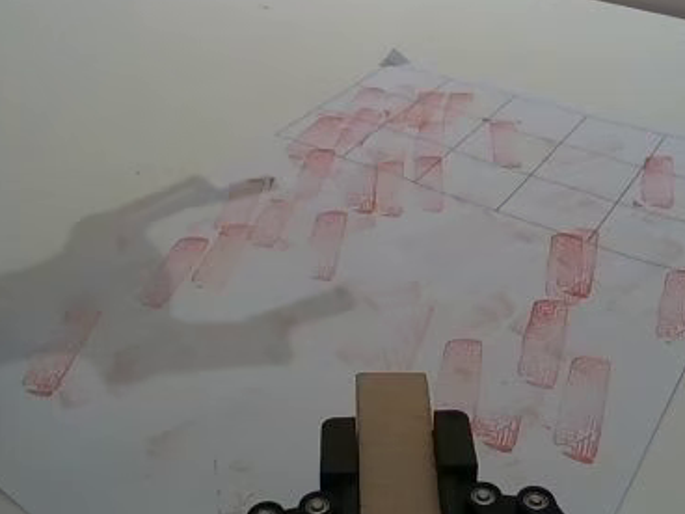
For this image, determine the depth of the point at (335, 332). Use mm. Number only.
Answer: 238
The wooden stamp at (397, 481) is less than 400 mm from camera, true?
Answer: Yes
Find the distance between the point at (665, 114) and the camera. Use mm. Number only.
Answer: 343
